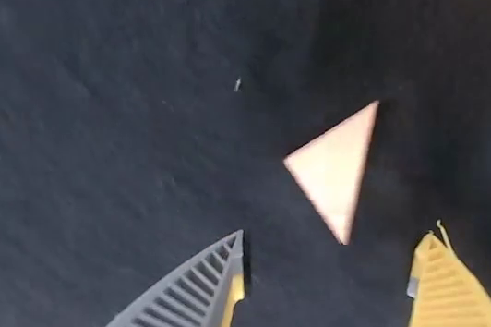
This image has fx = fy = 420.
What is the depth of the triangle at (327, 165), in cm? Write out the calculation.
Physical size ≈ 2.6 cm
Edge pixels: (287, 156), (363, 173)
Size in the image = sqrt((363 - 287)^2 + (173 - 156)^2) = 78 px
Depth = focal length * physical size / size in the image = 420 * 2.6 / 78 = 14.0 cm
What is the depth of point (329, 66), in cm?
13.3
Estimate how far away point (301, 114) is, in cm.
13.9
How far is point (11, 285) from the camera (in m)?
0.20
